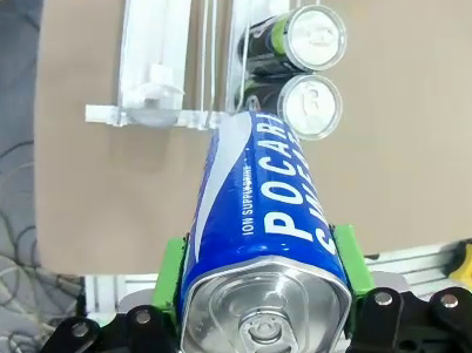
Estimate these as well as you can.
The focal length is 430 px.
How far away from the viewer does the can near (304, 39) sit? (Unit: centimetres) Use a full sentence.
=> The distance between the lens and the can near (304, 39) is 33.9 cm.
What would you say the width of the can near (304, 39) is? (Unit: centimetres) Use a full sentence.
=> The estimated width of the can near (304, 39) is 5.0 cm.
